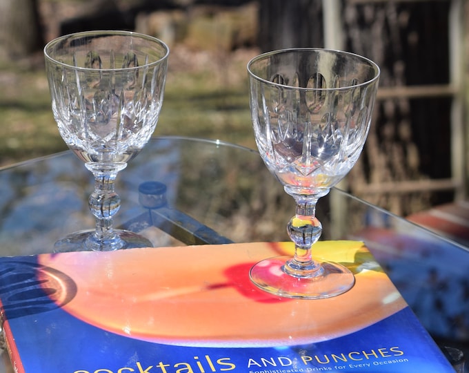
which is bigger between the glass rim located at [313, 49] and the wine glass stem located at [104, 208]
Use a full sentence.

Judging true size, the larger of the glass rim located at [313, 49] and the wine glass stem located at [104, 208] is the glass rim.

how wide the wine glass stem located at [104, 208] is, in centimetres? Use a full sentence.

The estimated width of the wine glass stem located at [104, 208] is 1.9 centimeters.

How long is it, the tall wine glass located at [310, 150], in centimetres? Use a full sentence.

The longest side of the tall wine glass located at [310, 150] is approximately 13.9 centimeters.

